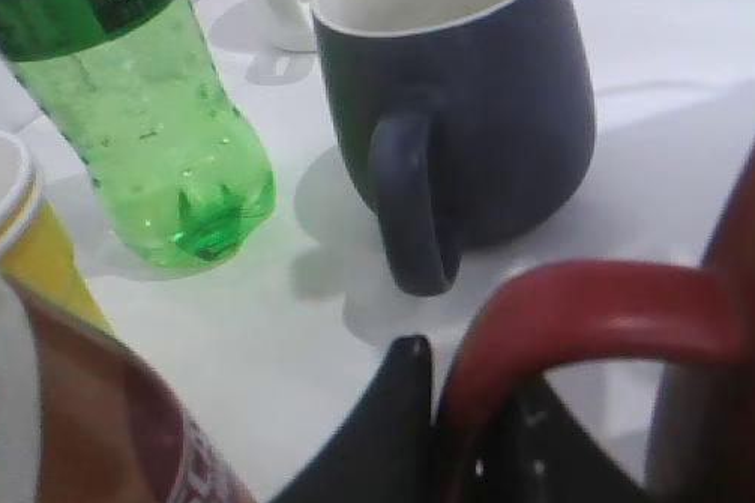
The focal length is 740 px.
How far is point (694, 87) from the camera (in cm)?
29.8
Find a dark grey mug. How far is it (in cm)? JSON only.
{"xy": [455, 86], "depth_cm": 20.6}
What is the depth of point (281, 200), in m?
0.30
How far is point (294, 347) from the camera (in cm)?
23.7
